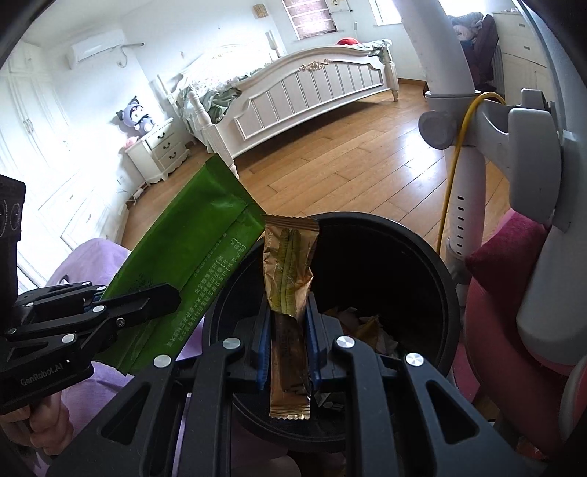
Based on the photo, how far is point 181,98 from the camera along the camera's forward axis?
242.8 cm

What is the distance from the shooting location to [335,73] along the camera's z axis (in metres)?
1.40

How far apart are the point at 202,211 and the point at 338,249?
0.23 m

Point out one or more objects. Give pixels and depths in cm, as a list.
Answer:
- white bed (312, 91): 142.2 cm
- gold-brown snack wrapper (289, 271): 11.4 cm
- open black bin (433, 267): 19.5 cm

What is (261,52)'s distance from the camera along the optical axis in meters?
2.55

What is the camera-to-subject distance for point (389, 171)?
40.49 inches

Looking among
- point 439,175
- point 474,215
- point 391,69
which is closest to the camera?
point 474,215

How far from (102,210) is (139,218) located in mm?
397

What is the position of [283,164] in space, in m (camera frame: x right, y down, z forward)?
(-0.025, -0.533, 1.429)

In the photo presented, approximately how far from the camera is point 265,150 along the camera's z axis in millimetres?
1706

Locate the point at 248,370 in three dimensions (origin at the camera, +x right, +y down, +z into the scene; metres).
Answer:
(-0.013, 0.043, 0.067)

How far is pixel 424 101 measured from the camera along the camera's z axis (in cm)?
163.7

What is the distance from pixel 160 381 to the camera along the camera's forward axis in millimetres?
54

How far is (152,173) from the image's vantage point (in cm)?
223.8

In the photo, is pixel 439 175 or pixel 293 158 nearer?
pixel 439 175

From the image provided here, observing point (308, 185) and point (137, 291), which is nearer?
point (137, 291)

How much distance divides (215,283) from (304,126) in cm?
203.1

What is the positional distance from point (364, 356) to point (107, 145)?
3.03 m
